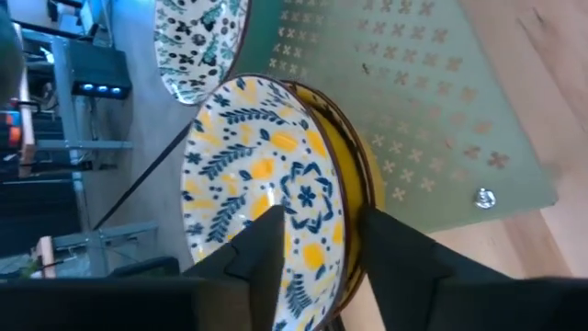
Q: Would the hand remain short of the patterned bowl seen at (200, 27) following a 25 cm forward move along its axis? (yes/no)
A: no
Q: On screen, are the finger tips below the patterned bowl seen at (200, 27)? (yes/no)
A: yes
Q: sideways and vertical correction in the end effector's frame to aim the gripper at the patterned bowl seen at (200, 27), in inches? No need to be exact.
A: left: 3 in, up: 3 in
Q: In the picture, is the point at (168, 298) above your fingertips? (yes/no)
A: no
